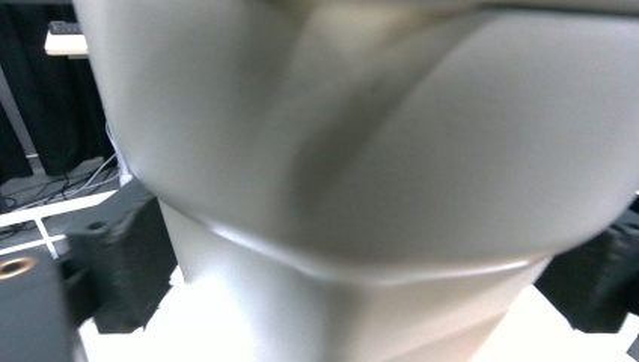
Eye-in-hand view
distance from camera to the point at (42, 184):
160.7 cm
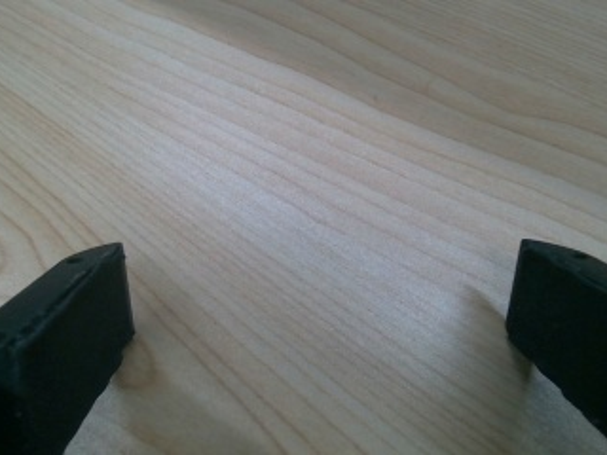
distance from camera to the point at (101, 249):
7.9 cm
